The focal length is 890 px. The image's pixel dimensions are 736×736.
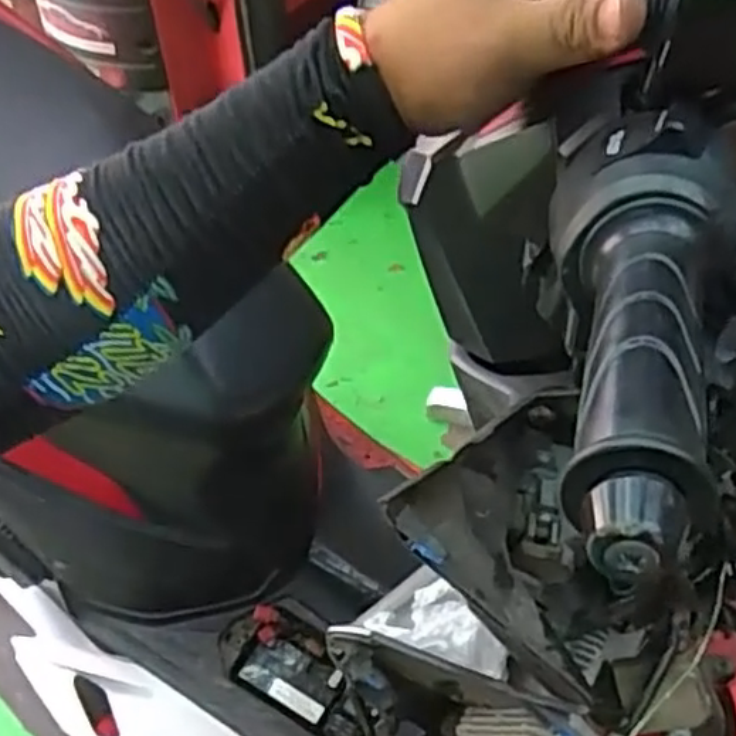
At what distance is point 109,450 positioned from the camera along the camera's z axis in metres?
0.823

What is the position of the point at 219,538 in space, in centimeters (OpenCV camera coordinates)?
(-16.5, 19.1, 96.9)

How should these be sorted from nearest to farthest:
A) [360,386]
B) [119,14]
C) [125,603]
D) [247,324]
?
[247,324] → [125,603] → [360,386] → [119,14]

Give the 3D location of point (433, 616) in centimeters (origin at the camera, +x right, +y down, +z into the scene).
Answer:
(4.2, 16.3, 56.7)

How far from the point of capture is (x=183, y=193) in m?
0.375

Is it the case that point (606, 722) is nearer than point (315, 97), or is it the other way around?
point (315, 97)

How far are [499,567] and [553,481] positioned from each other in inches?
2.58

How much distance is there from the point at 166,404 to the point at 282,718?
42.6 centimetres

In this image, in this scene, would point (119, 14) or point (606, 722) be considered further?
point (119, 14)

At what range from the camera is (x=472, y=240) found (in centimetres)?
46.1

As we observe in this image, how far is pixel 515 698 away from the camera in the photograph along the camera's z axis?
1.690 feet

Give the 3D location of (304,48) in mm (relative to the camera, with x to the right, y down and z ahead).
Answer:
(-26, -127, 375)

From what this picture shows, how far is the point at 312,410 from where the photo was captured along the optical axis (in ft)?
3.830

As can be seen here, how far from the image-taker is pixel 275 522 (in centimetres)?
108.0

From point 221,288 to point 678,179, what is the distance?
0.203 metres

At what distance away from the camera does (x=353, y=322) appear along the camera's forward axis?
6.881ft

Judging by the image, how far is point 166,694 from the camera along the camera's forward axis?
121.2cm

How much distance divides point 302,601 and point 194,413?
0.374m

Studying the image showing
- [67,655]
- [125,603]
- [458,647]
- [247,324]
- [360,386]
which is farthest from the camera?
[360,386]

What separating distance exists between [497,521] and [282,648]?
0.633 m

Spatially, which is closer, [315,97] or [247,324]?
[315,97]

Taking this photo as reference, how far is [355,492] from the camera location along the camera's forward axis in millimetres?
1122

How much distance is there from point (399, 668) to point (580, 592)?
0.128m
